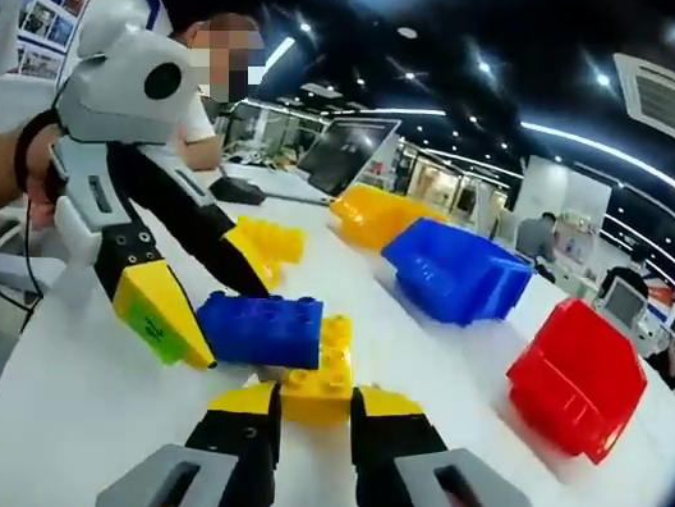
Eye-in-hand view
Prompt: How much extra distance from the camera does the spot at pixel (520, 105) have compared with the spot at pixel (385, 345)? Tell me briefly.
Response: 2.565m more distance.

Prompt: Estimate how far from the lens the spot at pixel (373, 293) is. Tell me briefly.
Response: Maybe 0.266m.

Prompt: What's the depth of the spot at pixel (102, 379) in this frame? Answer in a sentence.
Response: It's 0.081m away.

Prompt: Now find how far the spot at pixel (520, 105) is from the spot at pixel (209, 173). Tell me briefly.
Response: Straight line: 4.136m.

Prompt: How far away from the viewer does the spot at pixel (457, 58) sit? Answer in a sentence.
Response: The depth is 2.503m.

